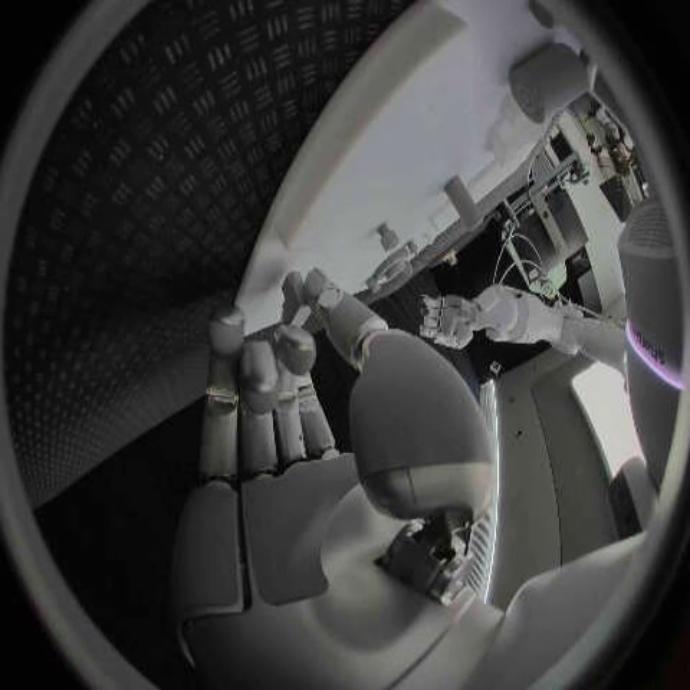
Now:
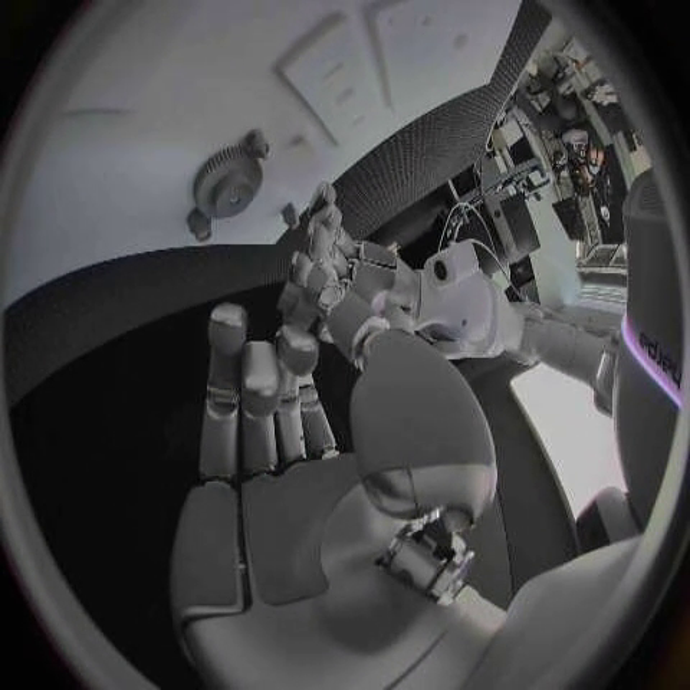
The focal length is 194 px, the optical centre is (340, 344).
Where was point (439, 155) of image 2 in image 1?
[492, 200]
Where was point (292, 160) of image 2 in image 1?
[417, 243]
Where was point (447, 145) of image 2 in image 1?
[498, 193]
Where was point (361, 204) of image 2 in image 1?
[439, 244]
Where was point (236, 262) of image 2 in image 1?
[363, 296]
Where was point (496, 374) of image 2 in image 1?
[557, 372]
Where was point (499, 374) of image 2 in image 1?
[560, 372]
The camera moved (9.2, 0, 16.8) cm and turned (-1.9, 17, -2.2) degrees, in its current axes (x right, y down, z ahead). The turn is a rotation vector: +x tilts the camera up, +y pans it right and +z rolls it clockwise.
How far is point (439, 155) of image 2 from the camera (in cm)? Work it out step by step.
Same point in image 1: (492, 200)
Lens distortion: too large to triangulate
Depth ≈ 29.8 cm
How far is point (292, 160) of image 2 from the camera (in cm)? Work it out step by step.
Same point in image 1: (417, 243)
Lens distortion: too large to triangulate
Depth ≈ 15.7 cm
